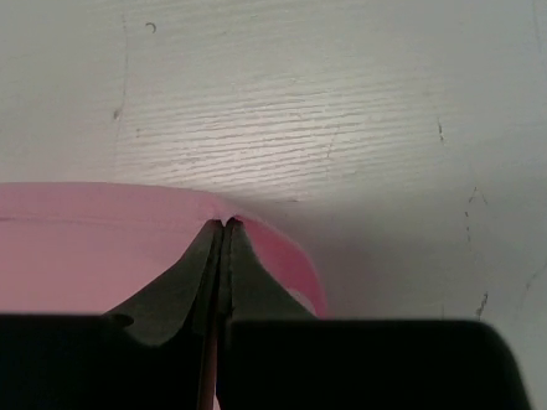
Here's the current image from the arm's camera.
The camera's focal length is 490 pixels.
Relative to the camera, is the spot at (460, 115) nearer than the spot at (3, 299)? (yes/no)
Yes.
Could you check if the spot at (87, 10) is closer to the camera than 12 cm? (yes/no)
No.
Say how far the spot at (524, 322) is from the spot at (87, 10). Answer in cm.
Around 25.4 cm.
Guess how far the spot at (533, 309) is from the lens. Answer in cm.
Around 21.8 cm.
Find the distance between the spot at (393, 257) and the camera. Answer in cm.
Around 22.4 cm.
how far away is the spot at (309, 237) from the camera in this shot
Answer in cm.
Around 22.8 cm.
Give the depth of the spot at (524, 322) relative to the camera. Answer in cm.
Around 21.8 cm.
